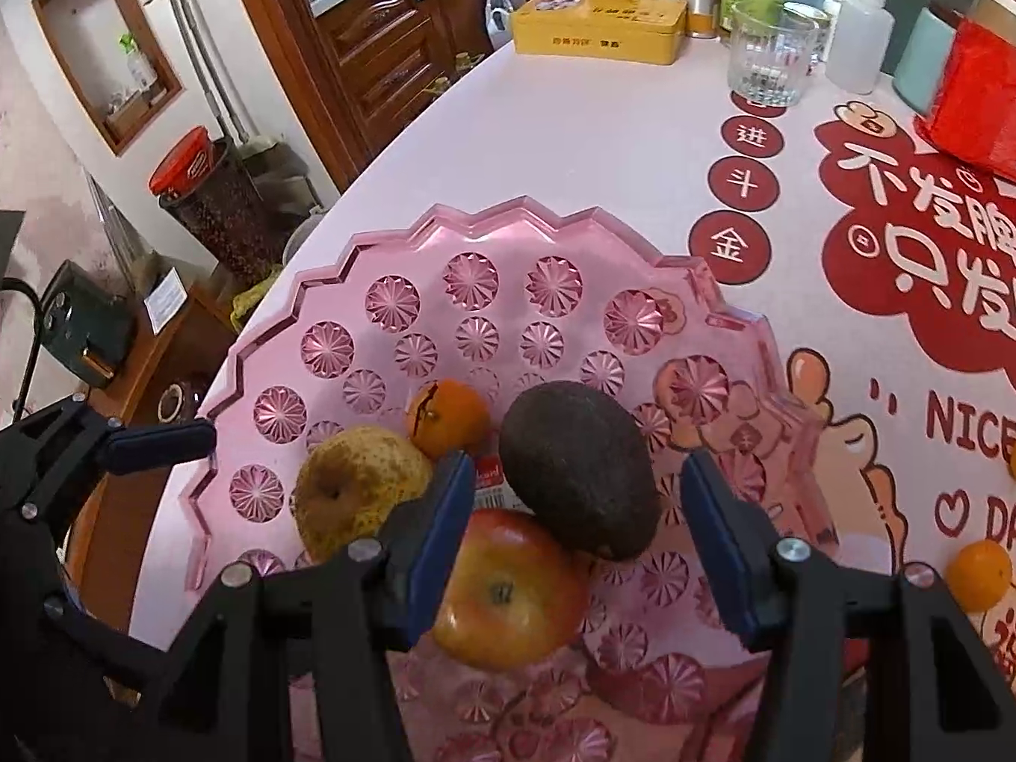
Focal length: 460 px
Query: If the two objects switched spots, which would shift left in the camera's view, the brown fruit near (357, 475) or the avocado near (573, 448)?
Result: The avocado.
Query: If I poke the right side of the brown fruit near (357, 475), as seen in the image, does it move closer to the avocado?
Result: No.
